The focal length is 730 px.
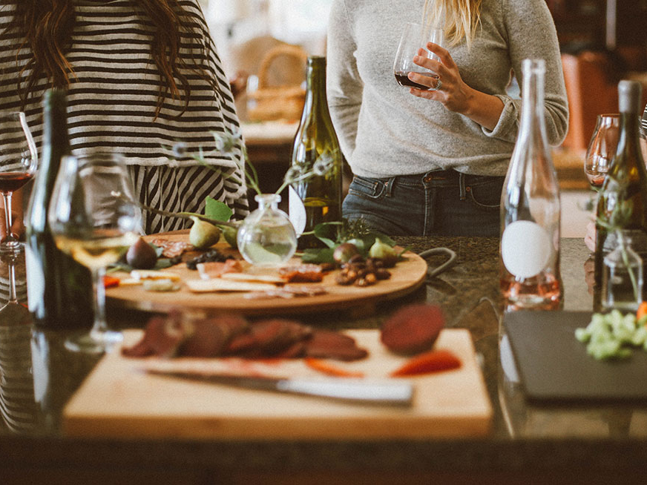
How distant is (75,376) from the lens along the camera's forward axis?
0.76 m

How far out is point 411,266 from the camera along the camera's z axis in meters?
1.10

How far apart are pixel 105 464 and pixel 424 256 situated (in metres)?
0.74

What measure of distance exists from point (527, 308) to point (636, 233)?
0.17m

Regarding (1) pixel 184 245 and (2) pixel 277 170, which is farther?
(2) pixel 277 170

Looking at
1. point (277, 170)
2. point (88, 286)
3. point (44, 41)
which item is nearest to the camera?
point (88, 286)

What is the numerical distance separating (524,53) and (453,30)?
0.55ft

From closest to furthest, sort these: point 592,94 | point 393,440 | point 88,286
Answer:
point 393,440
point 88,286
point 592,94

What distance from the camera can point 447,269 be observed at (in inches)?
46.4

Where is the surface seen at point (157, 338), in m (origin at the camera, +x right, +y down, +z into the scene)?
(-0.17, 0.10, 0.75)

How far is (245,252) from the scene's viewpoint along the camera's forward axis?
1.07 meters

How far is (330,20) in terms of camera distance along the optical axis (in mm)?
1844

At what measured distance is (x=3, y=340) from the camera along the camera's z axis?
88 centimetres

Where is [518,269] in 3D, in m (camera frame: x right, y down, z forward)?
(0.25, 0.04, 0.94)

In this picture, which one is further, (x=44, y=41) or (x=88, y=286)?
(x=44, y=41)

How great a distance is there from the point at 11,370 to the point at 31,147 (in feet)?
1.83

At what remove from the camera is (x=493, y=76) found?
64.9 inches

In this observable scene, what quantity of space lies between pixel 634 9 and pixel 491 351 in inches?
360

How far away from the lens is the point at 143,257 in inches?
42.6

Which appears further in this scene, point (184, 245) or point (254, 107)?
point (254, 107)

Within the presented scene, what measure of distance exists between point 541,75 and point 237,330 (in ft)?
1.58

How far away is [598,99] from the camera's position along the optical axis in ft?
19.9

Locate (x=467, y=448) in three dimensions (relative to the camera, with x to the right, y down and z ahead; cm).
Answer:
(12, 17, 60)
